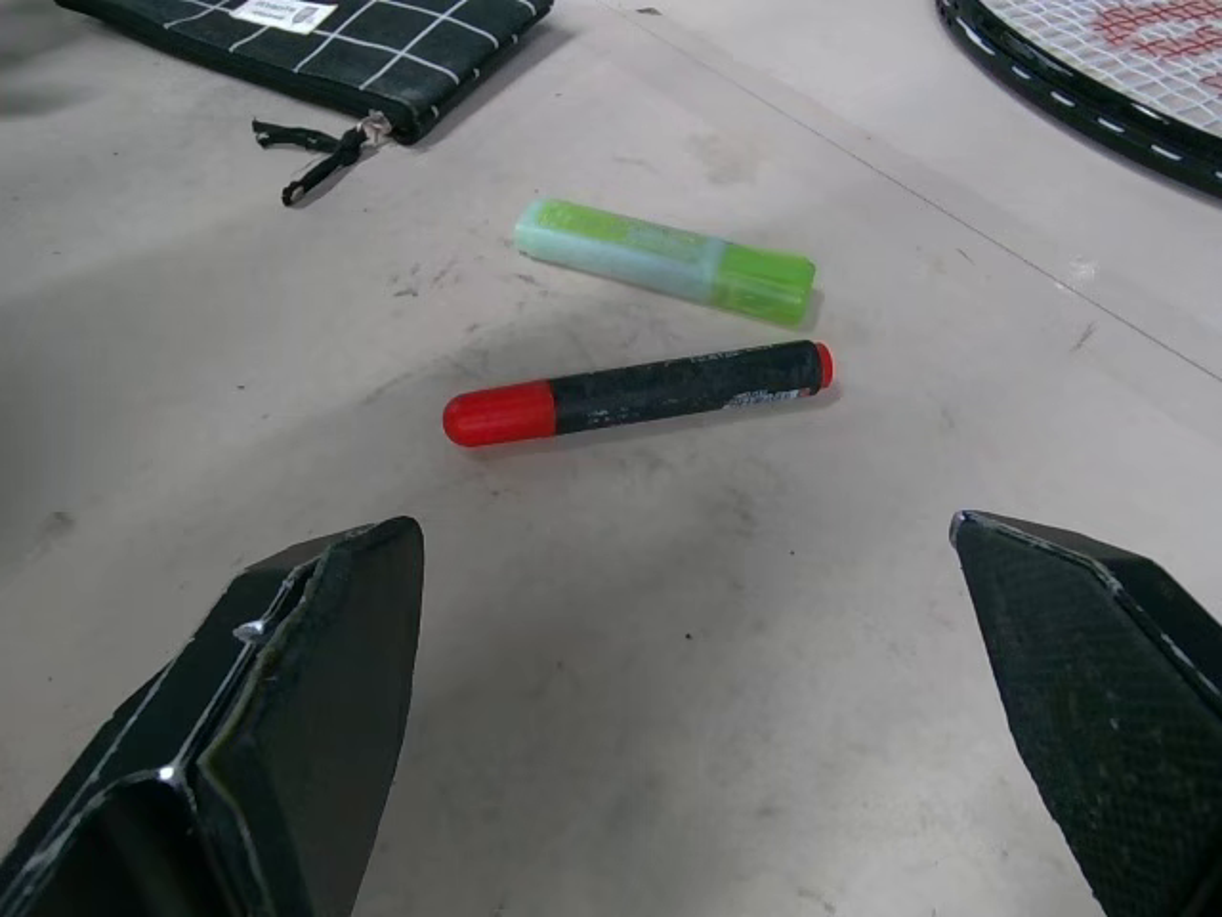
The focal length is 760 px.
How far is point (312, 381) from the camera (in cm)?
23.4
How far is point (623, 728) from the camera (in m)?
0.174
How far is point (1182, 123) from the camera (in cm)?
32.0
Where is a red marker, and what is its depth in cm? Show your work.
Pixel: (545, 409)
Endpoints: (443, 424), (832, 364)
Apparent size = √((832 - 443)² + (424 - 364)²) = 394 px
Physical size ≈ 11.9 cm
Depth = focal length × physical size / apparent size = 760 × 11.9 / 394 = 23.0 cm
